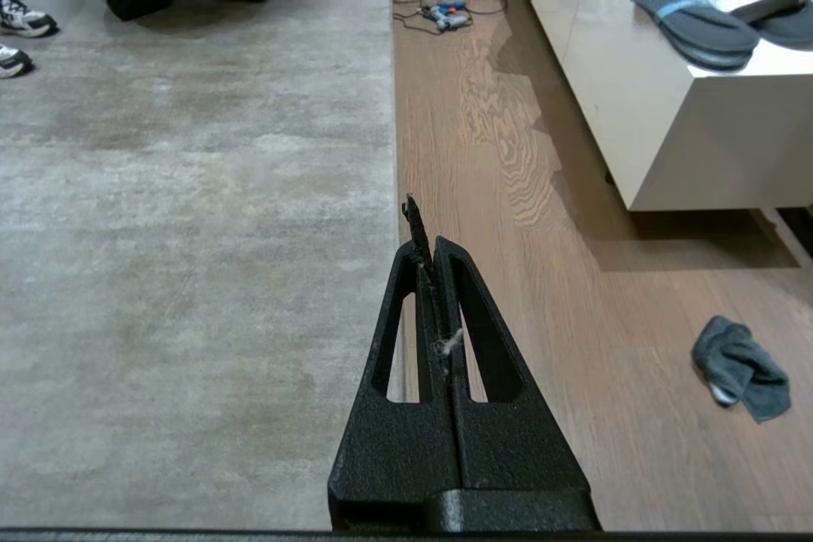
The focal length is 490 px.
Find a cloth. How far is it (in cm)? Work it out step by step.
Position in the image: (745, 377)
Opposite edges: (713, 394), (765, 351)
Apparent size = sqrt((765 - 713)^2 + (394 - 351)^2) = 67 px
Physical size: about 11.8 cm
Depth = focal length * physical size / apparent size = 490 * 11.8 / 67 = 86.3 cm
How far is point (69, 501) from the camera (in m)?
0.77
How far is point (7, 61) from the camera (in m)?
1.52
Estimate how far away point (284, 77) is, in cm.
152.8
